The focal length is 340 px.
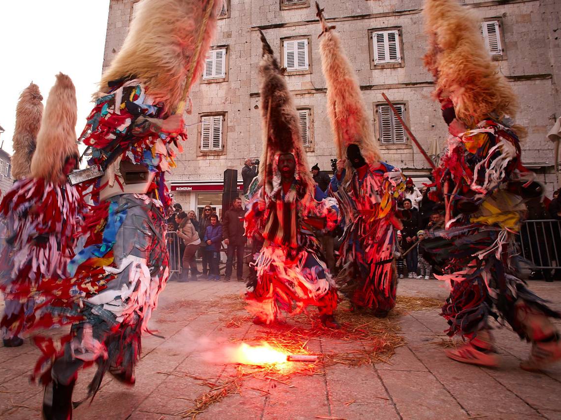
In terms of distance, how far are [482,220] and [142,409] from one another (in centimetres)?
252

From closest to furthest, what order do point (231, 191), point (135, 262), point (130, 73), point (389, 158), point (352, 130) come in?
point (135, 262), point (130, 73), point (352, 130), point (231, 191), point (389, 158)

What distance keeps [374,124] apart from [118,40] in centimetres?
1336

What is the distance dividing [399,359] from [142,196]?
2.13m

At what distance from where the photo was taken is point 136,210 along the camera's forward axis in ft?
6.34

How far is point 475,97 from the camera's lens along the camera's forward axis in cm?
267

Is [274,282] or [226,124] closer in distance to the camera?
[274,282]

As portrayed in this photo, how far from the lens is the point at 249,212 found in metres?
3.81

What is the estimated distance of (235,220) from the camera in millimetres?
8641

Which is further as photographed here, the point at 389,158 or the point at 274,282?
the point at 389,158

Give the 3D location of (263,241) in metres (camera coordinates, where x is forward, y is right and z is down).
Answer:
(3.82, -0.19, 0.36)

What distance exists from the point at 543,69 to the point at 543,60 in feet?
1.28

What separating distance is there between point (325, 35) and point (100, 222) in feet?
13.5

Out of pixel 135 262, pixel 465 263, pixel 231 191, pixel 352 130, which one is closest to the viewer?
pixel 135 262

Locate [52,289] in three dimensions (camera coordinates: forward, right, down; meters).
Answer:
(1.66, -1.11, 0.39)

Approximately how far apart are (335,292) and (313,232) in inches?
26.4

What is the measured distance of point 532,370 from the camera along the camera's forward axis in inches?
87.9

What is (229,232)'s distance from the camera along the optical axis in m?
8.56

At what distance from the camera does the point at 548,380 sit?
2083mm

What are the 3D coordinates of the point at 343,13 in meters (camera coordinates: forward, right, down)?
(14.97, 2.79, -8.69)

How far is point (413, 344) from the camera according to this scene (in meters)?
2.87

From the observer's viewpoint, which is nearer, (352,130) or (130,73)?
(130,73)

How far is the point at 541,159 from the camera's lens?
12.9 metres
